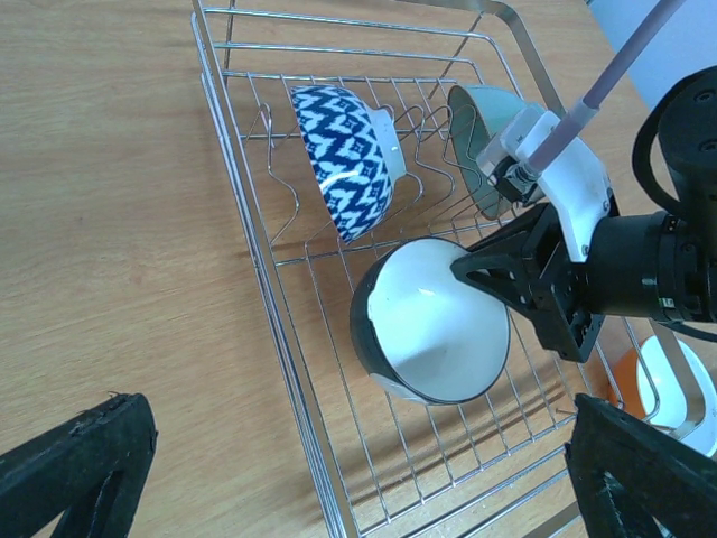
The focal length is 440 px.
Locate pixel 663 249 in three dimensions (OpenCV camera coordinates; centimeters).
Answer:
(15.0, -0.8, 21.1)

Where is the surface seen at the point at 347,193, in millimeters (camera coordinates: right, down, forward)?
(-4, -44, 270)

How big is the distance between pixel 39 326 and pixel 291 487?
0.632ft

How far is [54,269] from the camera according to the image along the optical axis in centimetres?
28.5

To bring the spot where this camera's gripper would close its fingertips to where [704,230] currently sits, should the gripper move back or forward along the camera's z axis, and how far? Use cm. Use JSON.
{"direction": "forward", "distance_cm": 7.7}

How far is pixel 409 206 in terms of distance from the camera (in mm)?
422

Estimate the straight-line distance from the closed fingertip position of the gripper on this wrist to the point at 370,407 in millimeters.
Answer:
258

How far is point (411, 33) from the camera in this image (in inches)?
20.52

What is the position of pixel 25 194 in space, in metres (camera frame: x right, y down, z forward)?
(-0.222, -0.048, 0.292)

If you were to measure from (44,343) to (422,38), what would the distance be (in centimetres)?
49.6

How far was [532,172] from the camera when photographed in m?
0.217

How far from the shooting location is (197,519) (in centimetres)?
27.1

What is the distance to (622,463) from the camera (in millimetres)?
75

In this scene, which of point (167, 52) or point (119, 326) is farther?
point (167, 52)

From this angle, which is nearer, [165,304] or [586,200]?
[586,200]

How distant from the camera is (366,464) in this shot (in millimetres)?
325

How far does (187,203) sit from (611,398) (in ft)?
1.461

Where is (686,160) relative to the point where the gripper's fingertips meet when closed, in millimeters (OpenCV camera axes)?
(114, -70, 55)

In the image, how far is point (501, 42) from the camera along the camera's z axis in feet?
1.954

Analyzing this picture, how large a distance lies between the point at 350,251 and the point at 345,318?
6.0 centimetres

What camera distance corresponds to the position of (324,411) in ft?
1.066

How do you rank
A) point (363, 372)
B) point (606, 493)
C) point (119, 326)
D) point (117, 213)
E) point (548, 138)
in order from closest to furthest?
1. point (606, 493)
2. point (548, 138)
3. point (119, 326)
4. point (117, 213)
5. point (363, 372)

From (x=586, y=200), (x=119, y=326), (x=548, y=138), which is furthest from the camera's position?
(x=119, y=326)

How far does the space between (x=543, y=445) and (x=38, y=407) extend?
394 mm

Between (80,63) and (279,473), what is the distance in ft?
1.128

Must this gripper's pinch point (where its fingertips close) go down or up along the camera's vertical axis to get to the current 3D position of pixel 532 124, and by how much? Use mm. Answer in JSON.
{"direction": "up", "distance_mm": 106}

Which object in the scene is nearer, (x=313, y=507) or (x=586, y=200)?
(x=586, y=200)
